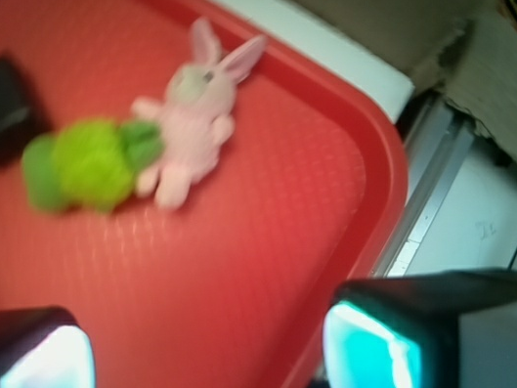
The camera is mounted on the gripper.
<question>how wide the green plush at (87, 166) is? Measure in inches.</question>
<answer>1.6in</answer>
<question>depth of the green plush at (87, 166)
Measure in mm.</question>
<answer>143mm</answer>
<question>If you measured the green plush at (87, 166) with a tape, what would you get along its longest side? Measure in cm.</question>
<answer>6.3cm</answer>
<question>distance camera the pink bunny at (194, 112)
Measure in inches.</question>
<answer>6.1in</answer>
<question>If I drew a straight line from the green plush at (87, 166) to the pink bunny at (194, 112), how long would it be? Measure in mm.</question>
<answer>56mm</answer>
